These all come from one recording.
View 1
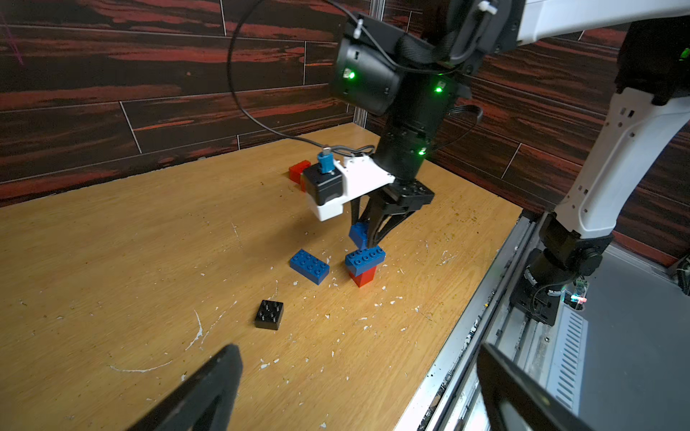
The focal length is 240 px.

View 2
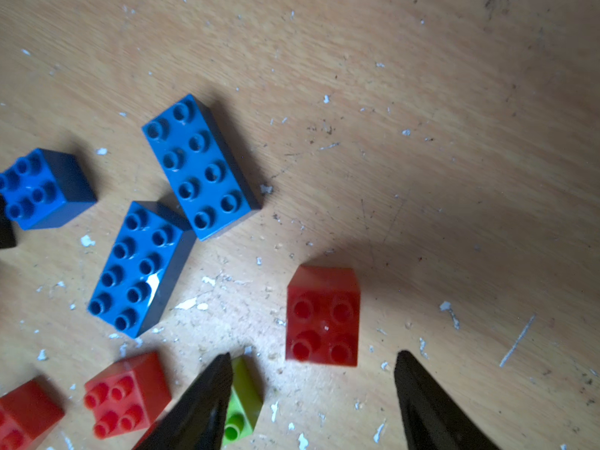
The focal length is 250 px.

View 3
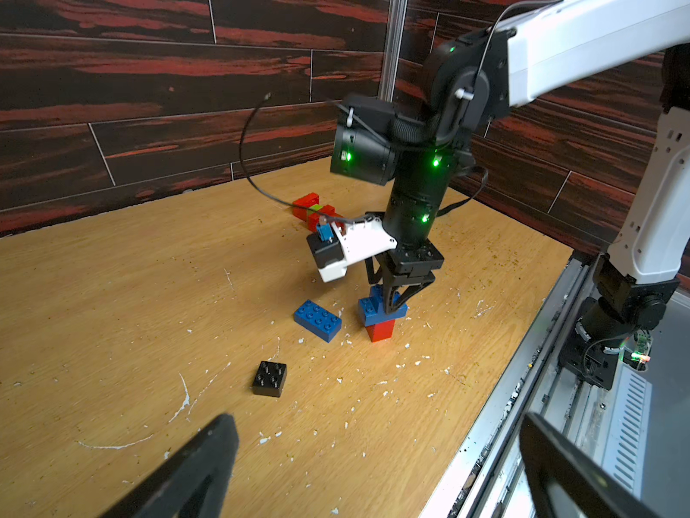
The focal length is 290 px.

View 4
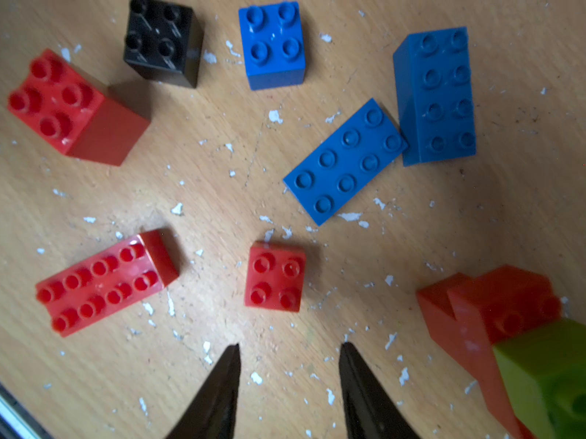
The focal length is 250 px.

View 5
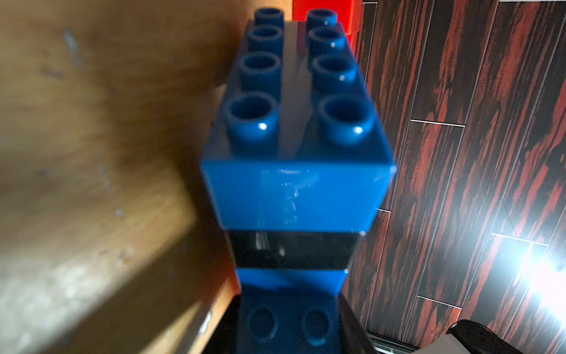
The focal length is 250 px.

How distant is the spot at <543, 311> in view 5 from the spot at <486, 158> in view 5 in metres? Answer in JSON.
{"value_m": 0.384}
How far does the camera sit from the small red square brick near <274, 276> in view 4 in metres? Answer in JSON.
{"value_m": 0.134}
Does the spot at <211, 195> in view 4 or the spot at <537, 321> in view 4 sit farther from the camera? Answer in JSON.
{"value": "spot at <211, 195> in view 4"}
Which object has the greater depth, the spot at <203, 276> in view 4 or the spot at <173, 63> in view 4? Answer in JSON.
{"value": "spot at <203, 276> in view 4"}
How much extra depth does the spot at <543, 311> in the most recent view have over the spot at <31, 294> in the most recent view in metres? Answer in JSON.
{"value_m": 0.557}
